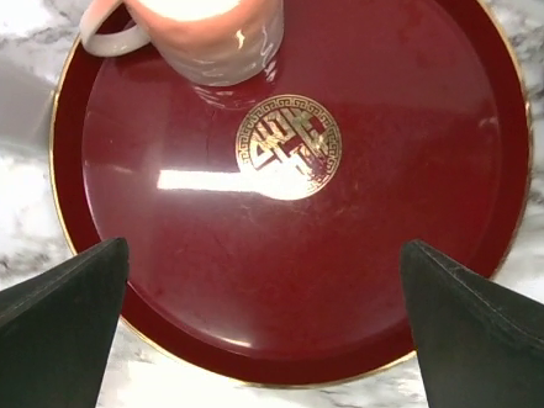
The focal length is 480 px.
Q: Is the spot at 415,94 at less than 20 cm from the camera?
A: No.
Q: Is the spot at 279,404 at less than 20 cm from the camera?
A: No.
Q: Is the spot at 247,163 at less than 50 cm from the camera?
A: Yes.
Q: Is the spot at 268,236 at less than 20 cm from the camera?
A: No.
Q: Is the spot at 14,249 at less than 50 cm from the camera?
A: Yes.
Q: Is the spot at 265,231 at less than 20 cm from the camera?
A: No.
